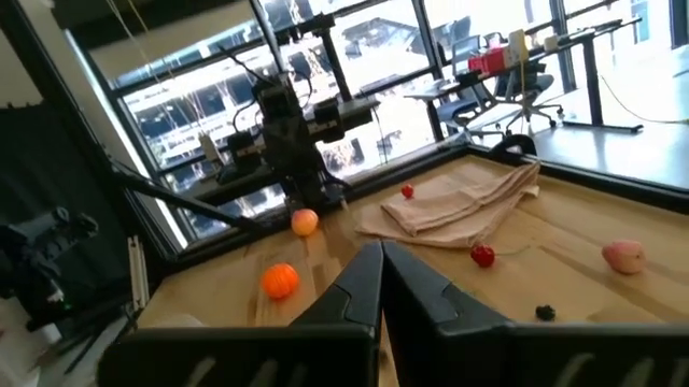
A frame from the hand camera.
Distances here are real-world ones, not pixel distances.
range the spot at pixel (408, 273) to the spot at pixel (223, 89) - 3.50 metres
range the spot at pixel (494, 113) to the spot at pixel (568, 38) - 0.82 metres
range the spot at pixel (104, 101) to the spot at pixel (589, 96) - 4.16 metres
depth order the spot at pixel (565, 61) vs the spot at pixel (589, 96) - farther - the spot at pixel (565, 61)
